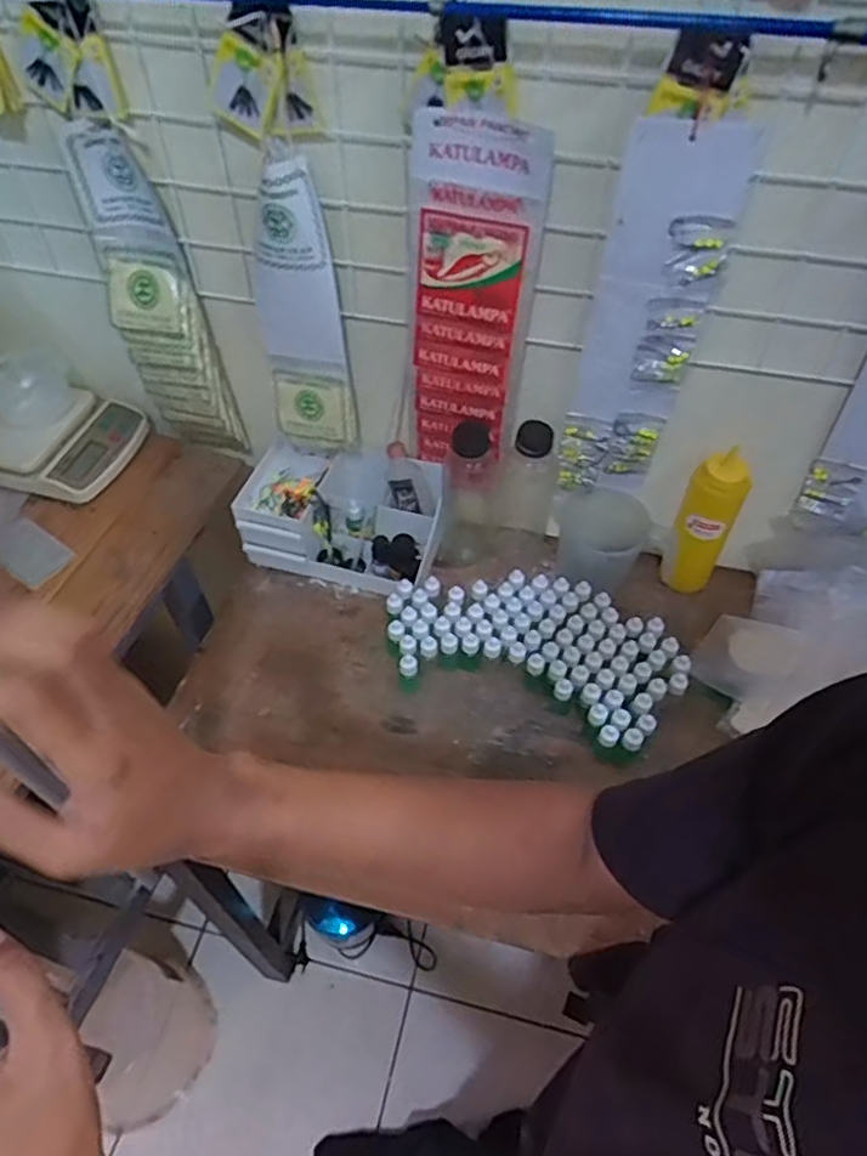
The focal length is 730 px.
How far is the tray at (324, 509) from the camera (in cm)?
89.4
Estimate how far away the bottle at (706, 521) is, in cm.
82.1
